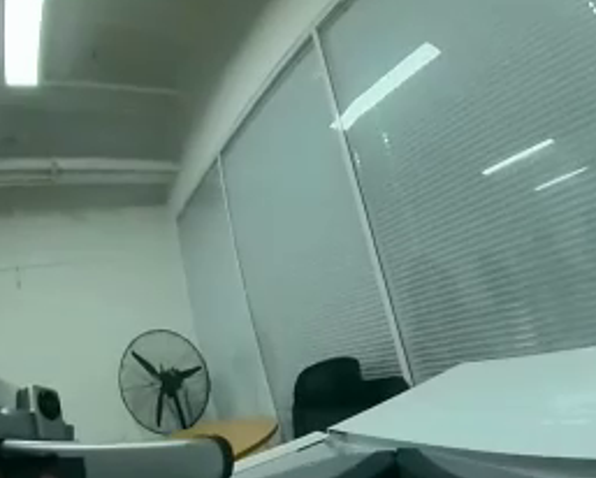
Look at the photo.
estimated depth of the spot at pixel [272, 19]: 6 feet.
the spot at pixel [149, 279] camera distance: 11 feet.
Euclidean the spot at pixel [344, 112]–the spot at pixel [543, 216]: 3 feet.
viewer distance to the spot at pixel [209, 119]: 9 feet.
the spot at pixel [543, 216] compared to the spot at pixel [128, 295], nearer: The spot at pixel [543, 216].
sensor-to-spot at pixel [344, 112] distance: 5 feet.
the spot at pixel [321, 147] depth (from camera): 5 feet.
